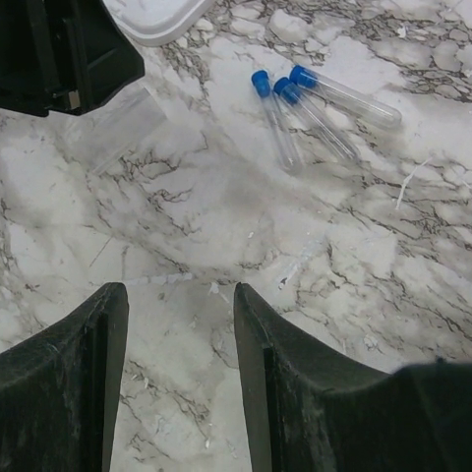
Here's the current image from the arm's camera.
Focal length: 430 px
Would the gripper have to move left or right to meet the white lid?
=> left
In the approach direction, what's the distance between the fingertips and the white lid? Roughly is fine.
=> 0.30 metres
